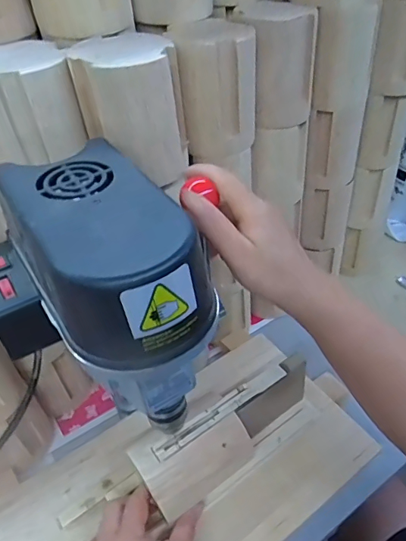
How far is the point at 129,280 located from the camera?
221mm

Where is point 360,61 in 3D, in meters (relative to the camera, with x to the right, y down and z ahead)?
(0.165, -0.217, 0.452)

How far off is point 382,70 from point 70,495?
557 millimetres

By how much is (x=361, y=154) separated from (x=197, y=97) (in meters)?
0.260

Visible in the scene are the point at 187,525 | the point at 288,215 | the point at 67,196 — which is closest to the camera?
the point at 67,196

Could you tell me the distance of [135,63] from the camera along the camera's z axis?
32.4 centimetres

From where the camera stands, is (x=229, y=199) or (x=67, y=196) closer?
(x=67, y=196)

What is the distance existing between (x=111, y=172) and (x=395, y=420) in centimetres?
26.9

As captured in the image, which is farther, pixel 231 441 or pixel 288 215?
pixel 288 215

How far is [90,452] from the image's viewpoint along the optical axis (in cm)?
49.0

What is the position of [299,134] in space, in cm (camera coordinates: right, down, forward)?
(10.8, -15.0, 48.5)

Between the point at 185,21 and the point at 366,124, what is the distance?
0.243 m

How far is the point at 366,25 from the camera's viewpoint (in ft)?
1.421

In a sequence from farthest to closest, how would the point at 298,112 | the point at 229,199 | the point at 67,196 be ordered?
the point at 298,112, the point at 229,199, the point at 67,196

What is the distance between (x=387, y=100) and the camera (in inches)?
19.81

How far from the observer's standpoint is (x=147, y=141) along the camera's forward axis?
35.9 cm

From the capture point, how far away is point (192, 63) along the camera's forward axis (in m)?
0.371

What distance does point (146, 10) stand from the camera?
405 mm

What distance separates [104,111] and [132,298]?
0.182 metres

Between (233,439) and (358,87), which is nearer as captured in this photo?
(233,439)

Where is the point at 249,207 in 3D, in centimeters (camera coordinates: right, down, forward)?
(3.3, -4.3, 30.7)

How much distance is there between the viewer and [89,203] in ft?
0.885

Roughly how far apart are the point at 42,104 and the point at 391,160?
1.397 ft
